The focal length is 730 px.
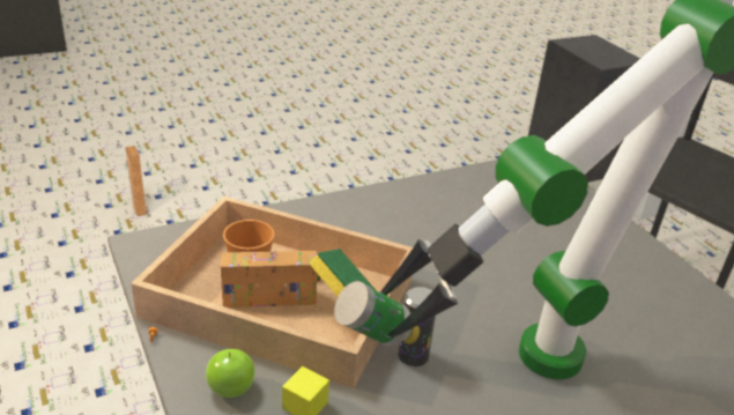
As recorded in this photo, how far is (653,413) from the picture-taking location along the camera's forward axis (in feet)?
3.777

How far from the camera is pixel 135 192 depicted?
8.571 ft

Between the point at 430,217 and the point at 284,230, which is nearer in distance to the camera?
the point at 284,230

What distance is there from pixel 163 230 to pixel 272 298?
322 millimetres

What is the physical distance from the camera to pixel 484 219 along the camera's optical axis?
3.105 ft

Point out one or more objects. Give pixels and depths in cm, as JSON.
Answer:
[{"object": "block", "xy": [305, 394], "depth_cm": 107.5}, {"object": "bottle", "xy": [372, 315], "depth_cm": 98.1}]

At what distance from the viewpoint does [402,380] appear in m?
1.177

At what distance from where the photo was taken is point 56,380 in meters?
2.006

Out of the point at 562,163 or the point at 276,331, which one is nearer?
the point at 562,163

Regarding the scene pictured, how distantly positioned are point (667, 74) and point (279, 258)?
2.260 feet

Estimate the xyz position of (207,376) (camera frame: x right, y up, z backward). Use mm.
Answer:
(-239, -253, -1103)

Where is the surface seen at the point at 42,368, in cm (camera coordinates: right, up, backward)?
(-89.2, -44.2, -204.1)

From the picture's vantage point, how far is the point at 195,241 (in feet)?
4.499

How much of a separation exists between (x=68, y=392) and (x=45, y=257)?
630 millimetres

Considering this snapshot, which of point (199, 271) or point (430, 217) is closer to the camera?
point (199, 271)

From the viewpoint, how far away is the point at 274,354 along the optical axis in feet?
3.884

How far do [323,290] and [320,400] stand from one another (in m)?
0.283

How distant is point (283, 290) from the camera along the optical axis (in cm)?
128.6
